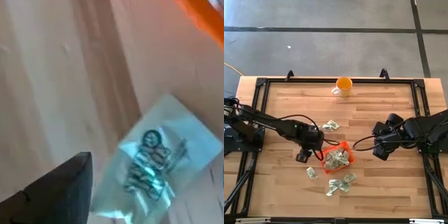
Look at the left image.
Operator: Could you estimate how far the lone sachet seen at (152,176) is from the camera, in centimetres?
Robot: Estimated at 13.4 cm.
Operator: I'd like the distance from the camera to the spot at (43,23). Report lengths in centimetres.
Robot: Depth: 13.5 cm.
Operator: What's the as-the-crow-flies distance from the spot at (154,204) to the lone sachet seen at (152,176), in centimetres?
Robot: Roughly 1.3 cm.
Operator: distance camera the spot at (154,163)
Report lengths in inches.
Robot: The camera is 5.3 in from the spot at (154,163).
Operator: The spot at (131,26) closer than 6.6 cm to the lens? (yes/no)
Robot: no
